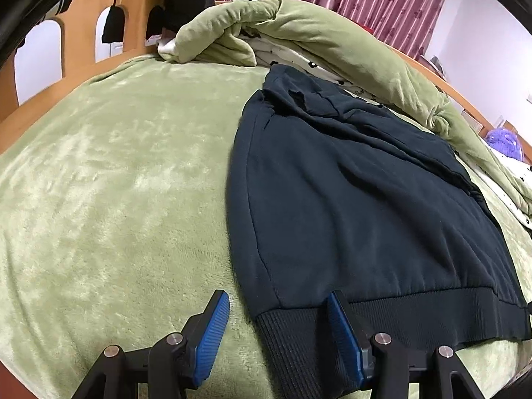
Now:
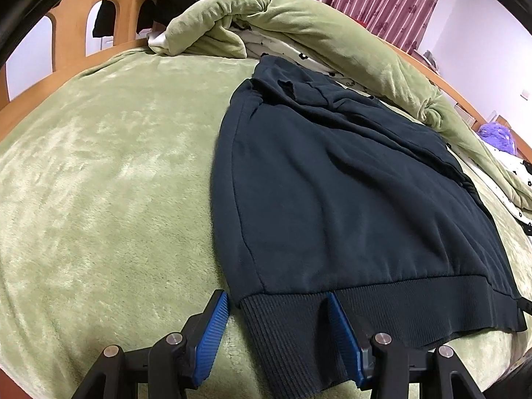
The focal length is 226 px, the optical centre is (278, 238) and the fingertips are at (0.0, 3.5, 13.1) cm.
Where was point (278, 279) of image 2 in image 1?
[294, 293]
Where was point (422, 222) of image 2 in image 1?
[430, 234]
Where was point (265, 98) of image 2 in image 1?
[276, 109]
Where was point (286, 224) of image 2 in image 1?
[300, 239]
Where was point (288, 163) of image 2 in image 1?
[299, 175]
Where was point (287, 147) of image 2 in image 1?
[299, 159]
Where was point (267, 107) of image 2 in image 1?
[278, 118]
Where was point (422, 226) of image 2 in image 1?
[429, 238]
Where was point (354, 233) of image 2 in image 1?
[364, 245]
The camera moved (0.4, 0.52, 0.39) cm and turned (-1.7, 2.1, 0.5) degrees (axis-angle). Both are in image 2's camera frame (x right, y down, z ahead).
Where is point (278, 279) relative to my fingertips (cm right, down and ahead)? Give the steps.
In image 1: (294, 293)
Lens distortion: small
Without the rotation = (294, 293) rotated by (1.7, -2.1, -0.5) degrees = (286, 286)
Parallax in x = 286 - 278 = 8 px, too small to triangulate
Depth ≈ 11.7 cm
Right of the camera = (x - centre x) × depth / focal length = (278 - 278) × 11.7 / 226 = 0.0 cm
Down from the camera = (y - centre y) × depth / focal length = (279 - 238) × 11.7 / 226 = 2.1 cm
From the fingertips = (right, down, depth) - fingertips = (0.0, 2.1, 11.7) - (0.0, 3.5, 13.1) = (0.0, -1.4, -1.4) cm
Is that point where the fingertips would close? maybe
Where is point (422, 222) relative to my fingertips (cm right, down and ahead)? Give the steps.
In image 1: (430, 234)
Lens distortion: too large to triangulate
Depth ≈ 16.1 cm
Right of the camera ≈ 12.1 cm
Down from the camera ≈ -1.4 cm
From the fingertips = (right, down, depth) - fingertips = (12.1, -1.4, 16.1) - (0.0, 3.5, 13.1) = (12.1, -4.9, 3.0) cm
Is that point where the fingertips would close? no
